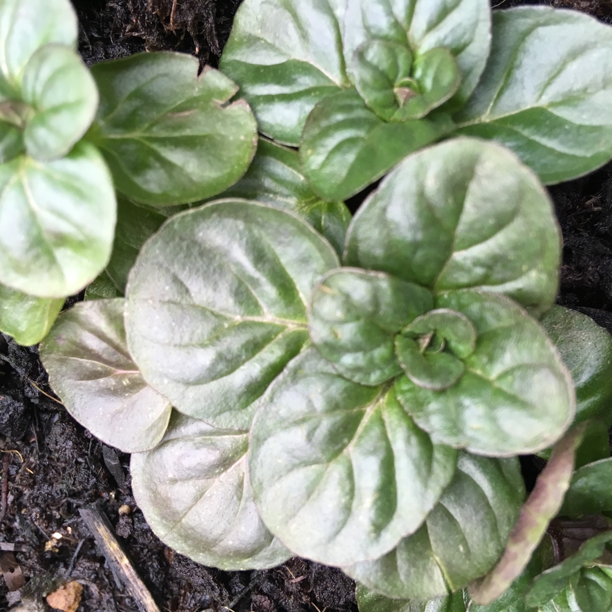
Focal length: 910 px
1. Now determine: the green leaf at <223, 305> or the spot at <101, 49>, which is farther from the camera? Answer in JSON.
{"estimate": "spot at <101, 49>"}
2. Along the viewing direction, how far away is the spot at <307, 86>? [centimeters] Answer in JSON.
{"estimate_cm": 10.4}
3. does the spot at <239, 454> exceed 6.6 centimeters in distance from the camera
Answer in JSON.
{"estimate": true}
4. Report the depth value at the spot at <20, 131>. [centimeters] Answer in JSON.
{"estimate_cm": 9.4}
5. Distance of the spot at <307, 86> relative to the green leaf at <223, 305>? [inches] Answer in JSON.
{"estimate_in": 1.1}
